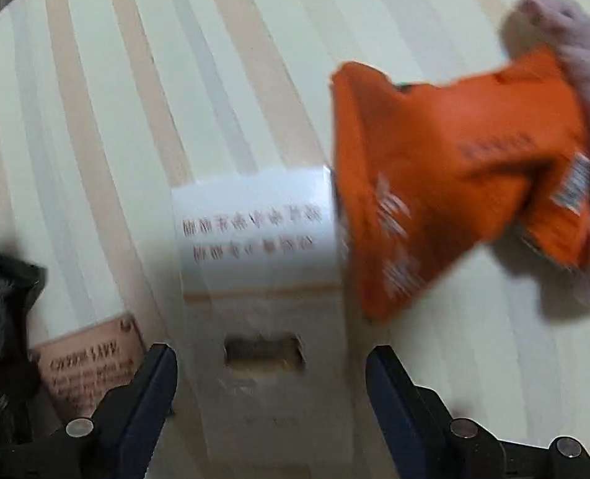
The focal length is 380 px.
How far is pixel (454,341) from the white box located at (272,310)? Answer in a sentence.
A straight line from pixel (454,341) to the white box located at (272,310) would be 0.065 meters long.
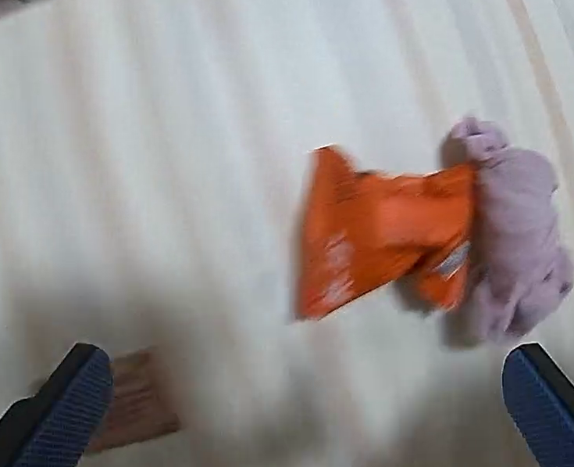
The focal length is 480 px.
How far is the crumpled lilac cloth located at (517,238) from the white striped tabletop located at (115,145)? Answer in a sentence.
A straight line from the crumpled lilac cloth located at (517,238) to the white striped tabletop located at (115,145) would be 0.198 meters long.
